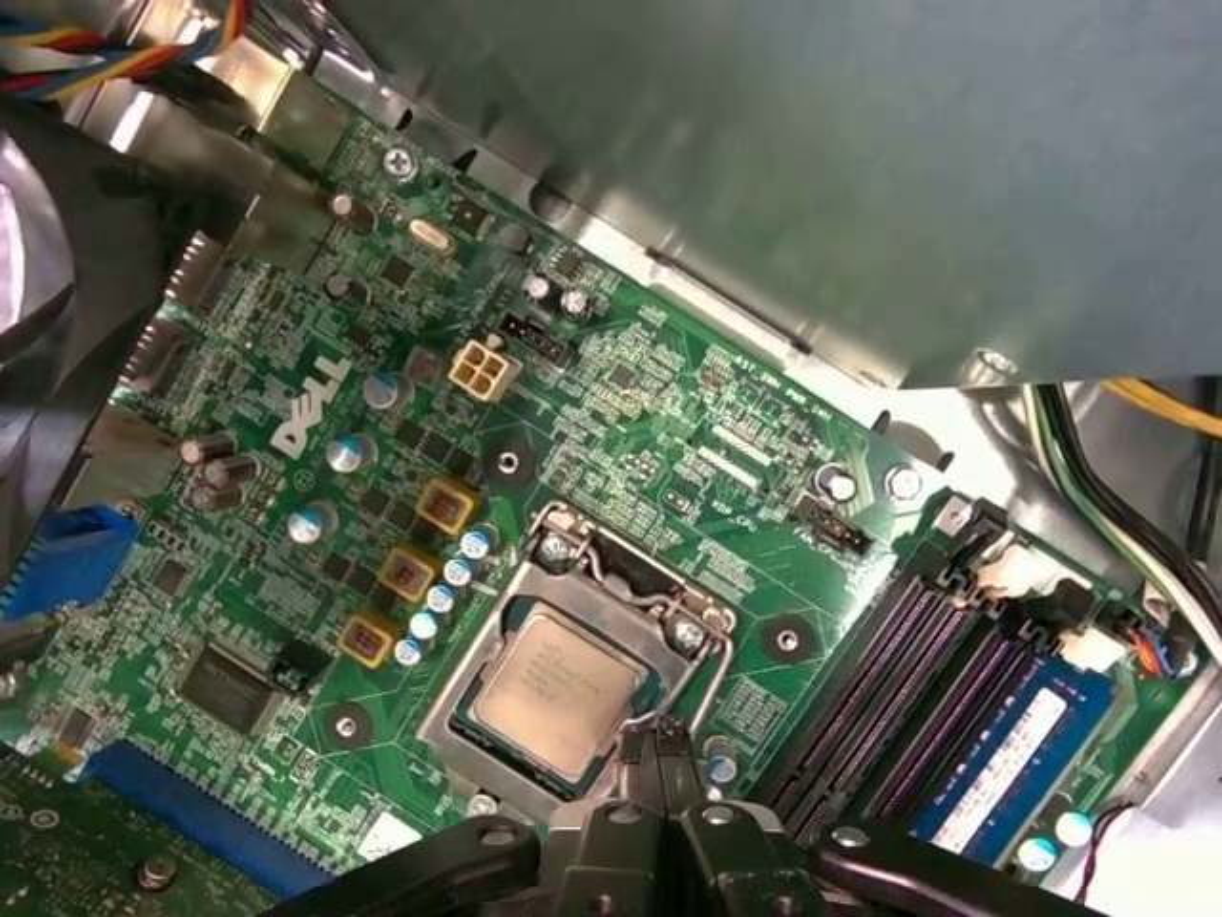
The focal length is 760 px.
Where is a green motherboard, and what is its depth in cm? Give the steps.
Pixel: (638, 421)
Edge pixels: (292, 849), (635, 286)
Span in the image = √((635 - 292)² + (849 - 286)²) = 659 px
True span ≈ 15.9 cm
Distance from the camera = focal length · true span / span in the image = 760 · 15.9 / 659 = 18.3 cm
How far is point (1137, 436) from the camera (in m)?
0.174
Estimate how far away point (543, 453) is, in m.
0.173
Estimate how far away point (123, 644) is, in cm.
18.3
